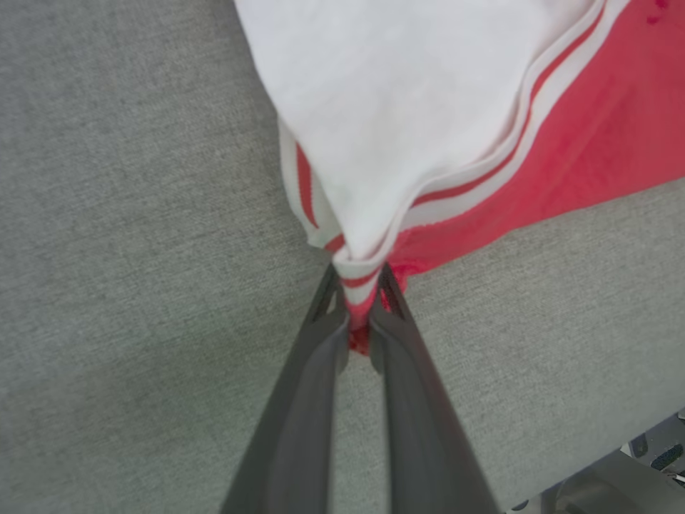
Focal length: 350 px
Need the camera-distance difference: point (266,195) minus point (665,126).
-2.0 centimetres
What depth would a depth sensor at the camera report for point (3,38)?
9.8 centimetres
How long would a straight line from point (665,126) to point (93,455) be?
25.4 centimetres
